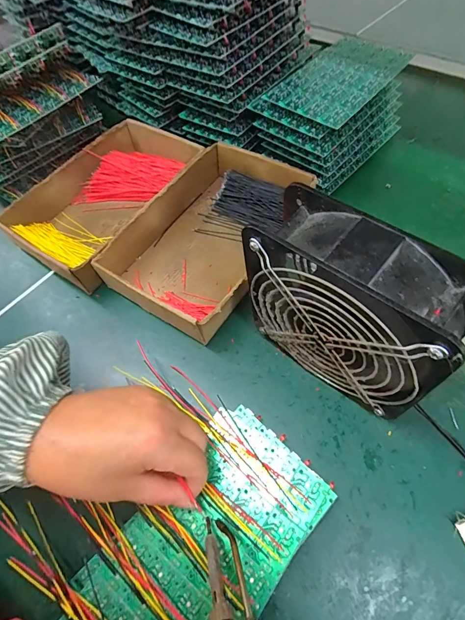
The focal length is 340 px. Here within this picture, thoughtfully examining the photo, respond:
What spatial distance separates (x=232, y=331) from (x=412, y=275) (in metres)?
0.195

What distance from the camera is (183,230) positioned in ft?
1.419

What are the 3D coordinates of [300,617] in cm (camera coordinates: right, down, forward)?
(4.7, 21.3, 23.1)

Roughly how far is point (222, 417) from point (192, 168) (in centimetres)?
30.6

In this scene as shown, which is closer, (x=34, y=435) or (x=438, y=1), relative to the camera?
(x=34, y=435)

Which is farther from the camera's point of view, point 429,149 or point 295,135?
point 429,149

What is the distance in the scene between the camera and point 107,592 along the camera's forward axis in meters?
0.231

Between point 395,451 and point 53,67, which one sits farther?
point 53,67

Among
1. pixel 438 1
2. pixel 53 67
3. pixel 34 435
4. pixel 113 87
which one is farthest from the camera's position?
pixel 438 1

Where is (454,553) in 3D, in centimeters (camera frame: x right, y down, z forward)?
(16.0, 17.5, 23.6)

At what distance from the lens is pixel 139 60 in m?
0.477

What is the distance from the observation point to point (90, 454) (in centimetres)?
19.6

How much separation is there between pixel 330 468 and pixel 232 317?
16.9 centimetres

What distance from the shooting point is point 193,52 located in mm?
408

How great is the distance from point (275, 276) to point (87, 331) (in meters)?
0.244

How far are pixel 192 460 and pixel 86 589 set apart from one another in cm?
12.2

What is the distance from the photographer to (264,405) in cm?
31.0

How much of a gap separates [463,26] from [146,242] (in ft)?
3.020

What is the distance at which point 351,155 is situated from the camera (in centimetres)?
43.9

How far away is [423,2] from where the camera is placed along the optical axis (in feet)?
2.477

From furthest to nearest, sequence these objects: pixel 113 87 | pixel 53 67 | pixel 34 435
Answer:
pixel 113 87 > pixel 53 67 > pixel 34 435

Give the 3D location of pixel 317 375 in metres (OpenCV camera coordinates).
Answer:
(0.079, 0.061, 0.313)

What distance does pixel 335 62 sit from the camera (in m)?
0.437
